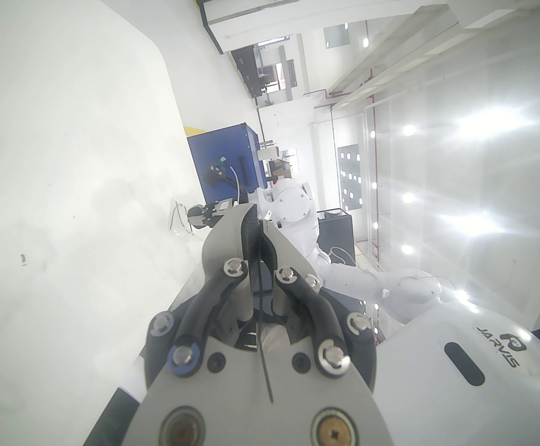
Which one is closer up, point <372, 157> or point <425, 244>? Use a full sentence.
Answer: In the comparison between point <372, 157> and point <425, 244>, the closer to the camera is point <425, 244>.
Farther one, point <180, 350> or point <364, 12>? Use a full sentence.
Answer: Between point <180, 350> and point <364, 12>, the greater distance from the camera belongs to point <364, 12>.
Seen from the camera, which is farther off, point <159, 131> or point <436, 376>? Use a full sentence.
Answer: For point <159, 131> versus point <436, 376>, the deeper object is point <159, 131>.
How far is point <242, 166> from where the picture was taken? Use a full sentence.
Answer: In camera coordinates, point <242, 166> has a depth of 93.6 cm.
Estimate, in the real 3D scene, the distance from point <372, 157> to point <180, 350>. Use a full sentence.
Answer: Going straight from point <372, 157> to point <180, 350> covers 676.8 cm.
